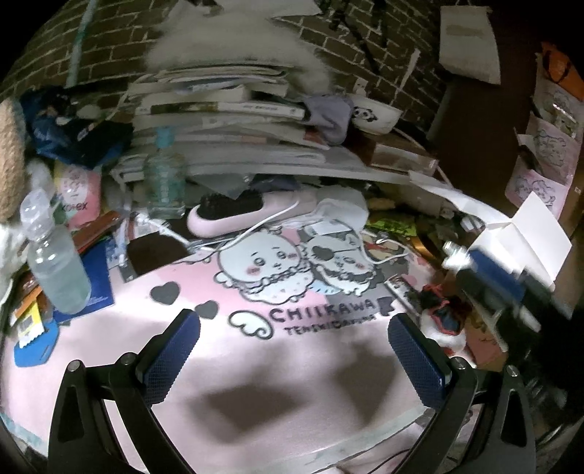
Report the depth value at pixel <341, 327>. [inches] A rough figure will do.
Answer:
It's roughly 8 in from the lens.
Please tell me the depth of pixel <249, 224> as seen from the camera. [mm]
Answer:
Estimated at 265 mm.
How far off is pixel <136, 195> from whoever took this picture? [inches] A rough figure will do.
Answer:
Looks like 9 in.
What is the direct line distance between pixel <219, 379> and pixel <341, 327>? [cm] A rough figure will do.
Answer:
Looks like 12 cm.
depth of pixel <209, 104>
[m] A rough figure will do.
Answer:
About 0.25 m.
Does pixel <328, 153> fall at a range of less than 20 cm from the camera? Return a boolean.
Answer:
false
